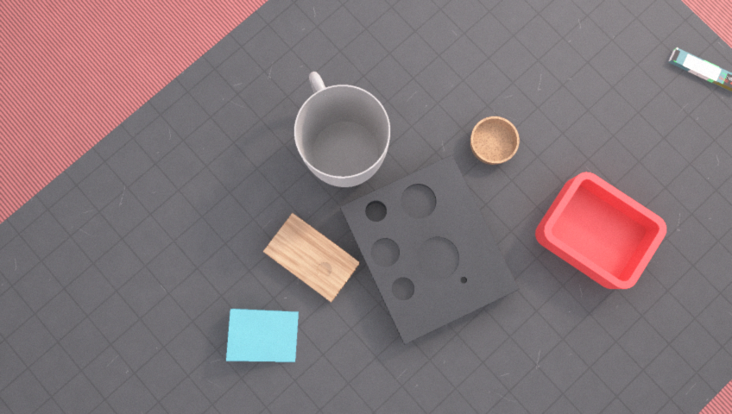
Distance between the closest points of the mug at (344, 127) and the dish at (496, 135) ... 0.099 m
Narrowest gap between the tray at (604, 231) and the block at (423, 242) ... 0.048 m
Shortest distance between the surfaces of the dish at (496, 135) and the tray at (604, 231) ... 0.067 m
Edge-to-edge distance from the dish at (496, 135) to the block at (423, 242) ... 0.026 m
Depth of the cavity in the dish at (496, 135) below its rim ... 0.014 m
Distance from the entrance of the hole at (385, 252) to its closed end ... 0.006 m
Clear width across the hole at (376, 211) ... 0.024 m
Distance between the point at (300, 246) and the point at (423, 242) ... 0.134 m
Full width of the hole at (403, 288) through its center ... 0.024 m
